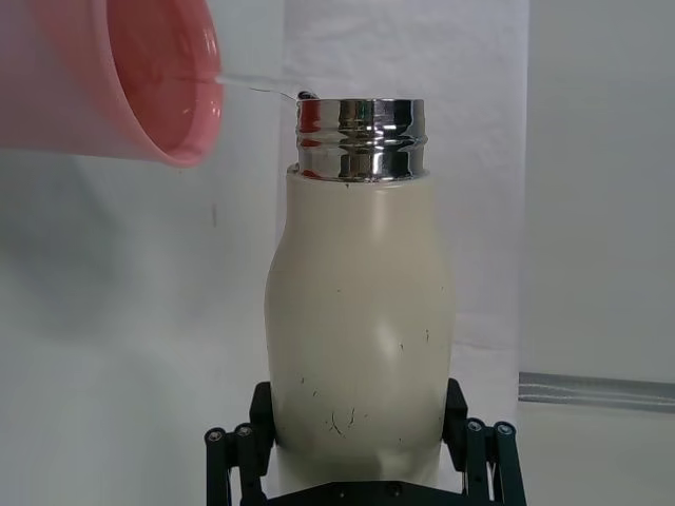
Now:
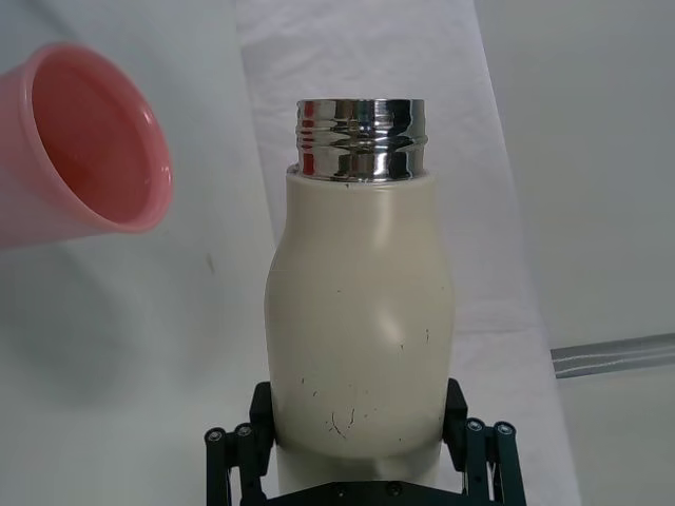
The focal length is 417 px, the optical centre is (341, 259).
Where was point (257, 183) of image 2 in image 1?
[273, 144]
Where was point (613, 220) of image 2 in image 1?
[602, 263]
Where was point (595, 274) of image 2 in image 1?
[573, 310]
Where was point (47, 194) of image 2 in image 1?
[99, 99]
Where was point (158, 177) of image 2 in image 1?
[206, 112]
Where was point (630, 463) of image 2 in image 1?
[560, 492]
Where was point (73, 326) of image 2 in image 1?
[70, 248]
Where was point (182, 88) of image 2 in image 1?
[224, 25]
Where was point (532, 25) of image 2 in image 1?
[574, 54]
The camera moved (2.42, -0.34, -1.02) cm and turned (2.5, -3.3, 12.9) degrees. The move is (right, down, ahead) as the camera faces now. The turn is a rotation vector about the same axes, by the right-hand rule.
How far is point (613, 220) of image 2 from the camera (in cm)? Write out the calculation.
Same point in image 1: (602, 263)
Lens distortion: small
With the camera's turn undone = (602, 263) rotated by (-2.5, 3.3, -12.9) degrees = (632, 218)
Shift in x = 632 − 613 = 19 px
Pixels from centre = 632 − 341 = 291 px
Depth = (focal length × move right − pixels from centre × move ahead) ÷ shift = (417 × 2.42 − 291 × (-1.02)) ÷ 19 = (1009.14 − (-296.82)) ÷ 19 = 1305.96 ÷ 19 = 68.7 cm
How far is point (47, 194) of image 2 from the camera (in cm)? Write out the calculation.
Same point in image 1: (99, 99)
Lens distortion: small
With the camera's turn undone = (99, 99) rotated by (-2.5, 3.3, -12.9) degrees = (107, 177)
Shift in x = 107 − 47 = 60 px
Pixels from centre = 107 − 341 = -234 px
Depth = (focal length × move right − pixels from centre × move ahead) ÷ shift = (417 × 2.42 − (-234) × (-1.02)) ÷ 60 = (1009.14 − 238.68) ÷ 60 = 770.46 ÷ 60 = 12.8 cm
